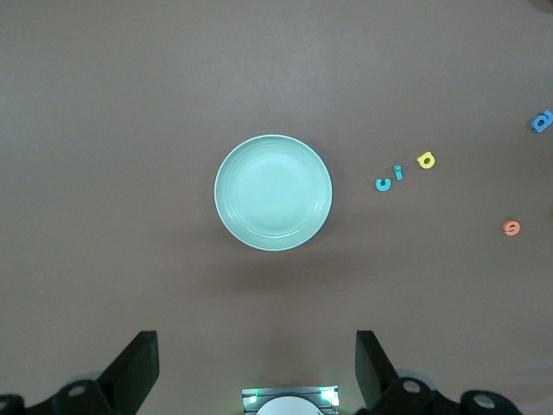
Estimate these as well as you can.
**Question:** check: width of the green plate < 9 centimeters? True or false?
**Answer:** False.

**Question:** How far into the scene is the green plate, counting from the camera? Use cm. Digits only.
**Answer:** 58.1

